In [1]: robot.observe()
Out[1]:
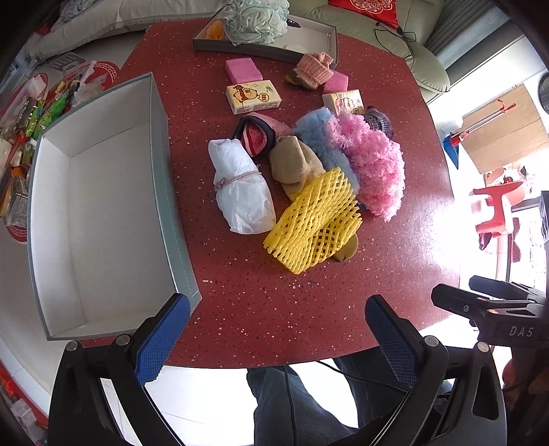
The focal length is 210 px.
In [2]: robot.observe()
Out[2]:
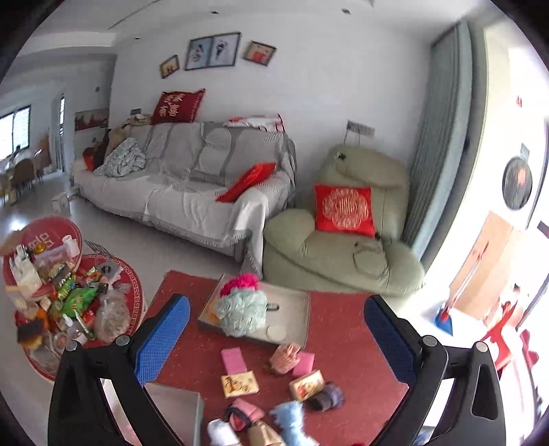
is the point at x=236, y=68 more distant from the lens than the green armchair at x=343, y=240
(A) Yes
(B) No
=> A
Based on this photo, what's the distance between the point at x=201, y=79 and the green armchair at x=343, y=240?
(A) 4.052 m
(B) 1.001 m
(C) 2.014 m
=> C
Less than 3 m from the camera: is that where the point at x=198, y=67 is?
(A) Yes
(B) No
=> A
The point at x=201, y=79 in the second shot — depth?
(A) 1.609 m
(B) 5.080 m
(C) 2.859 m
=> A
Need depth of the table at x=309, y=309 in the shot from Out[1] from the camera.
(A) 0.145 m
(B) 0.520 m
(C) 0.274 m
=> C
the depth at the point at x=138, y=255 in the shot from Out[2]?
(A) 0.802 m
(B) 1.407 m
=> B
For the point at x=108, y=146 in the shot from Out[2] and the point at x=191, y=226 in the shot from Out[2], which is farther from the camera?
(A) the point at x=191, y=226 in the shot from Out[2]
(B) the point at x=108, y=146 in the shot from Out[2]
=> B
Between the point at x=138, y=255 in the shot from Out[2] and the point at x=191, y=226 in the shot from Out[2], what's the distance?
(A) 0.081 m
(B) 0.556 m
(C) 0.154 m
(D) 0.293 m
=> B
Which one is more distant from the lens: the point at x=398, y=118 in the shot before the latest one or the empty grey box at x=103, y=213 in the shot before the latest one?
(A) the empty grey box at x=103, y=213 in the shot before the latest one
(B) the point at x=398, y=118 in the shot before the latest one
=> B
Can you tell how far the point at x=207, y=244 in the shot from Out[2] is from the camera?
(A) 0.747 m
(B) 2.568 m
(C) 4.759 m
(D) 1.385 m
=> D
